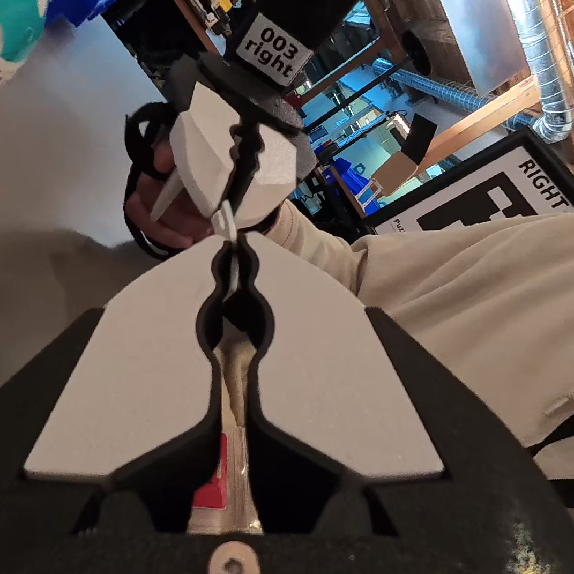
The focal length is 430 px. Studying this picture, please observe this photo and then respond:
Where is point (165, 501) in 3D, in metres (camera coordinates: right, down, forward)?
(-0.020, 0.035, 0.071)

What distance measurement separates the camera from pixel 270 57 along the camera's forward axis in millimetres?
257

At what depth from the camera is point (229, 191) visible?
17.8 cm

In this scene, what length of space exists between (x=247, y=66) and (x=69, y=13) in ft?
0.722

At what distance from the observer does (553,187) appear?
71.0cm

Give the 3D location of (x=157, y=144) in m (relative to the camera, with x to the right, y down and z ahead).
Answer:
(-0.071, -0.078, 0.224)

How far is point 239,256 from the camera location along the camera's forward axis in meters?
0.118

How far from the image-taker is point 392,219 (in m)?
0.784

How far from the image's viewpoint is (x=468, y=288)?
0.419 metres

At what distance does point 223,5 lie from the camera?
7.709 feet

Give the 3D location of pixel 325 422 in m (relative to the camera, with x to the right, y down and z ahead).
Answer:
(0.006, 0.022, 0.072)

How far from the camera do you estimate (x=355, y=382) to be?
0.263ft

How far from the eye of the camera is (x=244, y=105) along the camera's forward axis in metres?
0.232
